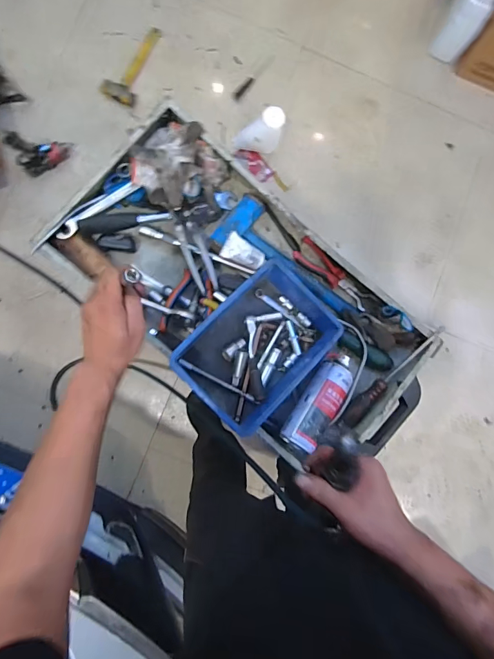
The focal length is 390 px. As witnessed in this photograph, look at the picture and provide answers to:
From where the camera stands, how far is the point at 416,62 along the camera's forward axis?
1.557 metres

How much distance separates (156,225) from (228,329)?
0.748 feet

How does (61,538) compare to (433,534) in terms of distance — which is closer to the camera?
(61,538)

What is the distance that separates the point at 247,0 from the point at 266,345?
1.557m

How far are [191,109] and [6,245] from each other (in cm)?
80.9

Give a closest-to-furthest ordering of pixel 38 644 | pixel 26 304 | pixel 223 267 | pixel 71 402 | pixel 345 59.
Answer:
1. pixel 38 644
2. pixel 71 402
3. pixel 223 267
4. pixel 26 304
5. pixel 345 59

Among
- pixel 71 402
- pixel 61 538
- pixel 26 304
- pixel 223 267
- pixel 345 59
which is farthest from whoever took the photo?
pixel 345 59

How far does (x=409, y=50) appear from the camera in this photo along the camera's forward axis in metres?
1.553

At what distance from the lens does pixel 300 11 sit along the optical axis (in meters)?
1.548

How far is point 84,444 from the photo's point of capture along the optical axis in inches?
16.43

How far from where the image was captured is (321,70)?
1508 millimetres

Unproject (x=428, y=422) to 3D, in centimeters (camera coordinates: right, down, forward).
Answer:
(68.5, 35.2, 146.3)

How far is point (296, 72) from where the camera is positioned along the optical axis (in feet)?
4.958

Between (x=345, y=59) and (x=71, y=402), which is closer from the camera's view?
(x=71, y=402)

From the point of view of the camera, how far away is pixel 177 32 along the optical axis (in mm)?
1486

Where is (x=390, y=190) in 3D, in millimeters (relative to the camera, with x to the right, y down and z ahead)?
(546, -528, 1474)

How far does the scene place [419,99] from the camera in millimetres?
1578

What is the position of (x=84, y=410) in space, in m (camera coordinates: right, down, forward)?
(-0.179, 0.089, 0.427)

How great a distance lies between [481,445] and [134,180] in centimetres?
153.8

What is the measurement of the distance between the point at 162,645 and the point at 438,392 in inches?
47.13

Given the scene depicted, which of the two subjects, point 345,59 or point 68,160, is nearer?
point 68,160

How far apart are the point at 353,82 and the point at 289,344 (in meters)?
1.292

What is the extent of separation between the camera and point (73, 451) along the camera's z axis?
40.7 centimetres
